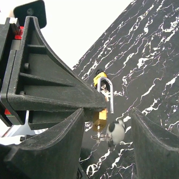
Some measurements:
What direction, left or right, puts the gripper in line with the grey-white fob at (116, 131)?
=> Easy: right.
How far sideways must you move the gripper to be aligned with the key at (99, 127), in mm? A rough figure will do.
=> That's 2 mm left.
How far does the hand have to reach forward to get level with the grey-white fob at (116, 131), in mm? A rough figure will do.
=> Something like 119 mm.
